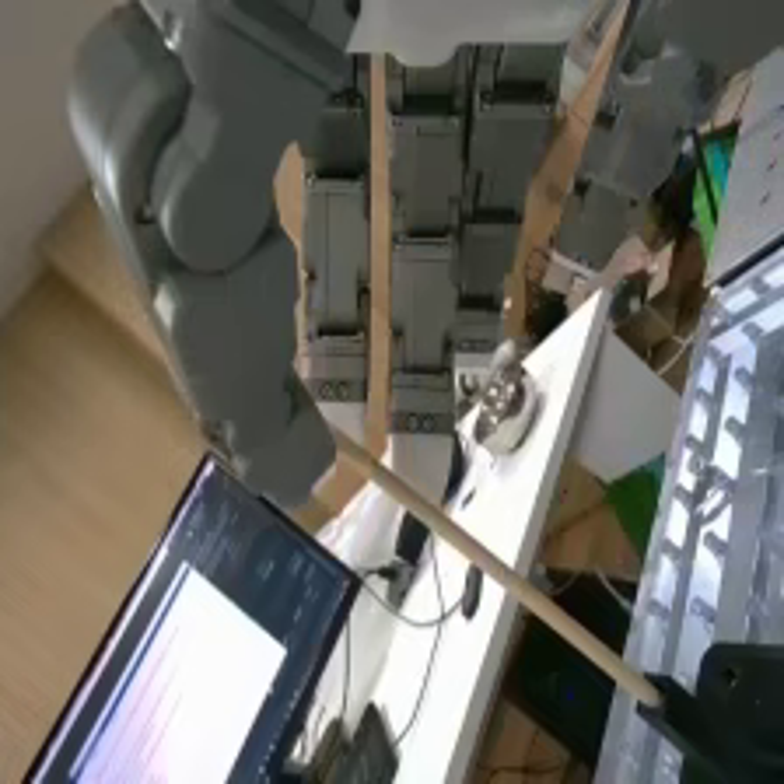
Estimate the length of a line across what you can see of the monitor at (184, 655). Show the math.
True size ~ 33.1 cm
Opposite edges: (118, 618), (304, 723)
Size in the image = sqrt((304 - 118)**2 + (723 - 618)**2) = 214 px
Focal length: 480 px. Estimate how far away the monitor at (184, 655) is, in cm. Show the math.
Distance = focal length * true size / size in the image = 480 * 33.1 / 214 = 74.2 cm
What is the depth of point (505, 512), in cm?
62.1
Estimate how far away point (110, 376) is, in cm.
246.5
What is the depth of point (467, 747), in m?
0.470
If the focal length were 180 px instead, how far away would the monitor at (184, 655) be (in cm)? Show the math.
Distance = focal length * true size / size in the image = 180 * 33.1 / 214 = 27.8 cm
